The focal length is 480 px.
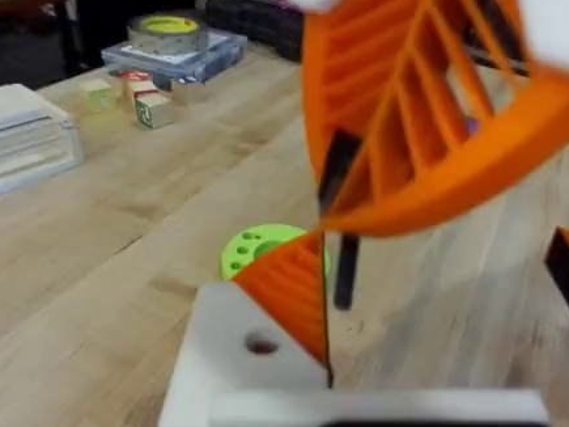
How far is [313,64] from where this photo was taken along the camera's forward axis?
0.491 ft

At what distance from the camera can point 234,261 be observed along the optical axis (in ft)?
1.263

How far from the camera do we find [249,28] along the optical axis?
831 mm

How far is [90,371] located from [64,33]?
2736 mm

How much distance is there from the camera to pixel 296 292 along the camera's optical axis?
0.127m

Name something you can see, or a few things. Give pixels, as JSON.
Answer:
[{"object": "screw", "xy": [340, 265]}, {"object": "holder", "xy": [236, 257]}]

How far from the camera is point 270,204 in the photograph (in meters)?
0.482

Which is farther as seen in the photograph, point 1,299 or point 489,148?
point 1,299

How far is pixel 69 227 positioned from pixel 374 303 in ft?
0.900

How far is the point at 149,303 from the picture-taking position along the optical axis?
1.218ft

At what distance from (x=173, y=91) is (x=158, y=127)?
8.4cm

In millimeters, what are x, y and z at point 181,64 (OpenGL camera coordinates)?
(-141, 205, -679)

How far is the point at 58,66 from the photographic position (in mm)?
2979

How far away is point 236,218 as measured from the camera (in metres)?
0.461

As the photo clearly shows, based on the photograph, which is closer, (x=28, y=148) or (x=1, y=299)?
(x=1, y=299)

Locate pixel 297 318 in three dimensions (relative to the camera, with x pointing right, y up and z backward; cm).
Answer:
(0.3, -2.6, -11.9)

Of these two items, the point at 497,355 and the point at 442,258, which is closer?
the point at 497,355

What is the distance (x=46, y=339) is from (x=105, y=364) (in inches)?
1.89
